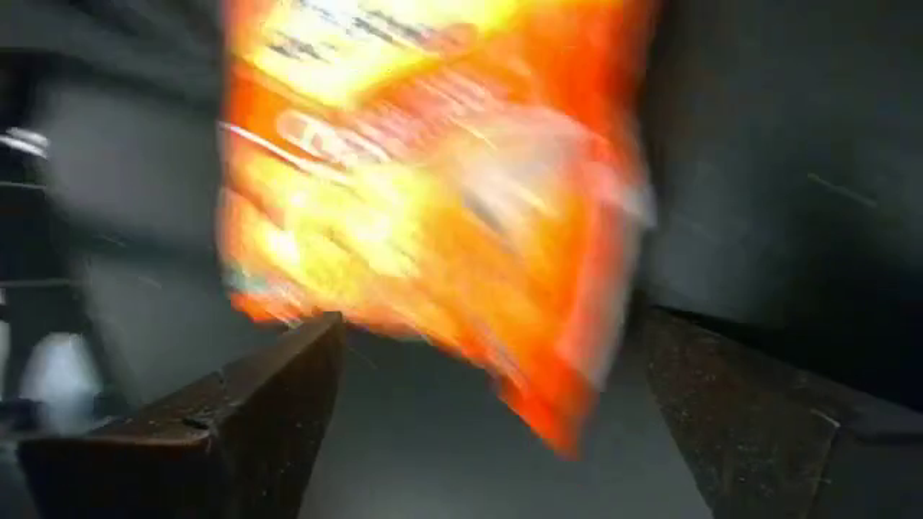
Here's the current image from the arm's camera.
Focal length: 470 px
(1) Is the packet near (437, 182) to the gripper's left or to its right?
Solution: Left
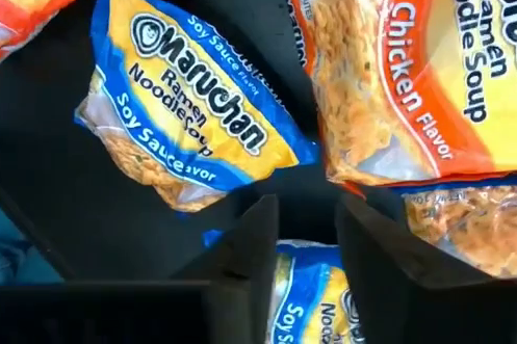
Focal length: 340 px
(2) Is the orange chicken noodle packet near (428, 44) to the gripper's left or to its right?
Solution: Right
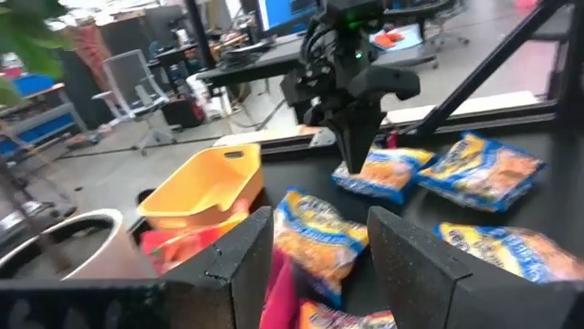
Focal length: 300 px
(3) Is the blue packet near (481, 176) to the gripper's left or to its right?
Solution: Right
